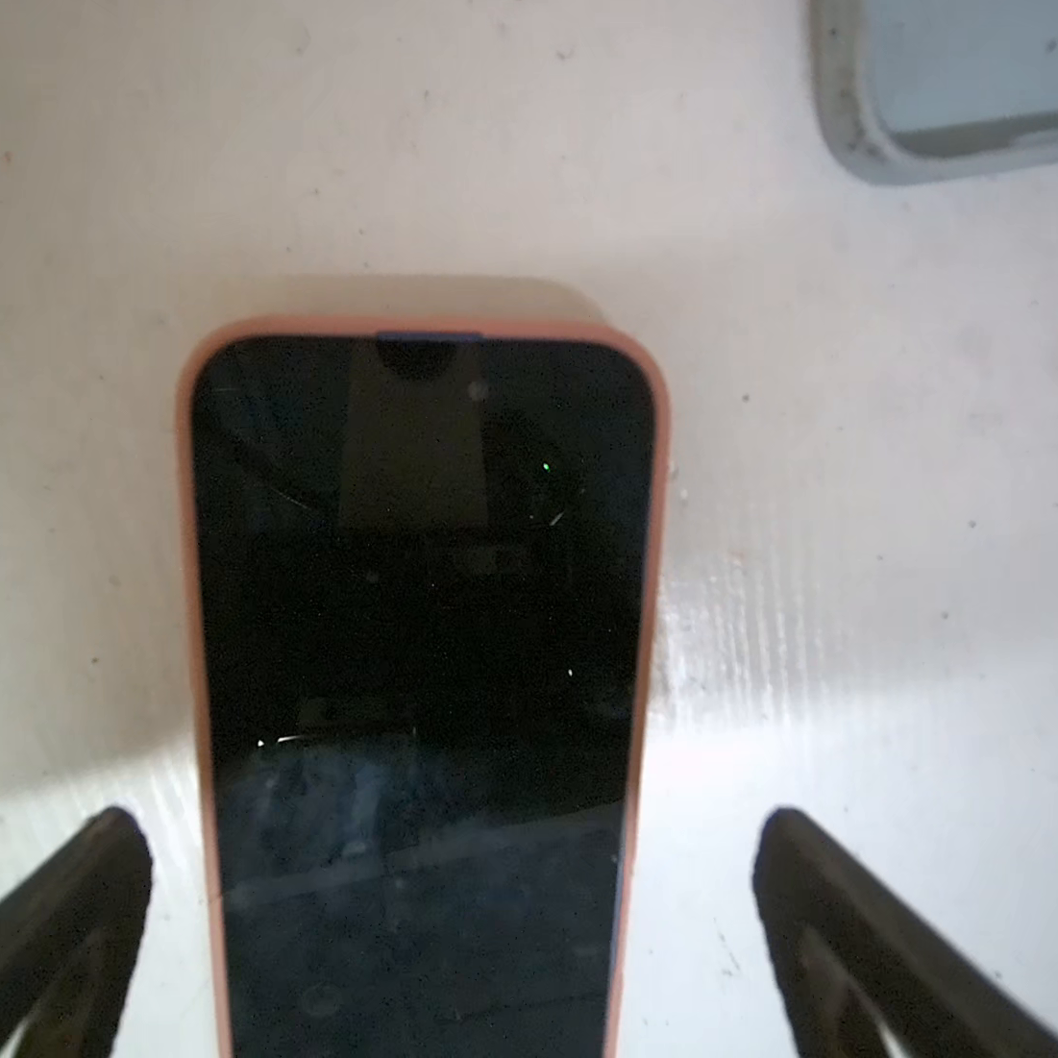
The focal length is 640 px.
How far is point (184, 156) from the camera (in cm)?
9.5
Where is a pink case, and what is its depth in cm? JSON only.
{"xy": [188, 525], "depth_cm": 9.8}
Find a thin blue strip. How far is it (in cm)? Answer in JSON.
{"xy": [428, 337], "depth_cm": 9.6}
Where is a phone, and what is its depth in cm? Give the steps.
Location: (423, 653)
Endpoints: (191, 687), (651, 687)
Span in the image = 651 - 191 = 460 px
Actual span ≈ 7.7 cm
Distance = focal length × actual span / span in the image = 640 × 7.7 / 460 = 10.7 cm
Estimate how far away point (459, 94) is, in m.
0.096
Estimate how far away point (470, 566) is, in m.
0.104
